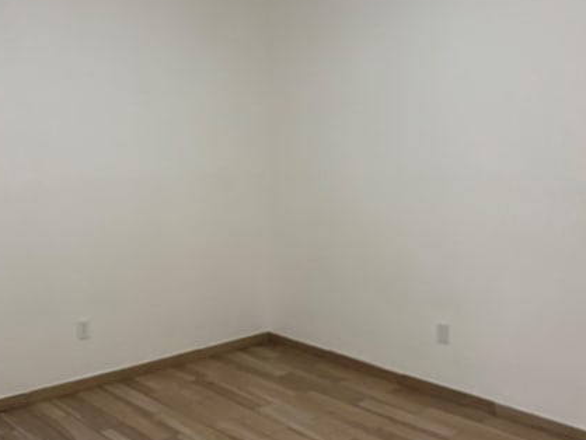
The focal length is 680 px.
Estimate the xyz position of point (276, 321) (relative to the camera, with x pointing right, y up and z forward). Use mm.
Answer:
(-116, -716, 4813)

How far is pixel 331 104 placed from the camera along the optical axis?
14.0 ft

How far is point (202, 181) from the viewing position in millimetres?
4381

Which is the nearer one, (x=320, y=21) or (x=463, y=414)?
(x=463, y=414)

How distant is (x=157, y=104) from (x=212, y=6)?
29.9 inches

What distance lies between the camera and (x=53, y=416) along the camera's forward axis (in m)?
3.51

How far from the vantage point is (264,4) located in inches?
182

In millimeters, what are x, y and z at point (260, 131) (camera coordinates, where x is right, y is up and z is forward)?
(-228, 609, 4676)

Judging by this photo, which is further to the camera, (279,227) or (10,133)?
(279,227)

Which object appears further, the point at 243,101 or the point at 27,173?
the point at 243,101

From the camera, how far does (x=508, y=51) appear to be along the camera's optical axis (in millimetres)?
3380

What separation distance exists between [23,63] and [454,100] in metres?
2.27

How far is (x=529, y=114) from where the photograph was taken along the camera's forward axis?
3330 millimetres

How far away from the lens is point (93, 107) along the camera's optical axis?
383 centimetres

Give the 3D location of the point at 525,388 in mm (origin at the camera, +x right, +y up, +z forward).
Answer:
(1150, -841, 3472)

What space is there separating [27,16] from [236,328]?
7.76 ft

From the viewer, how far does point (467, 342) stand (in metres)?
3.69

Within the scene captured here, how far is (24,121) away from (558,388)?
3.01 meters

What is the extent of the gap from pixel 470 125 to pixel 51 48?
2.26 m

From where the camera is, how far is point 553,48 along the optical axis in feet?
10.6

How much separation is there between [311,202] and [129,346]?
1.47 m
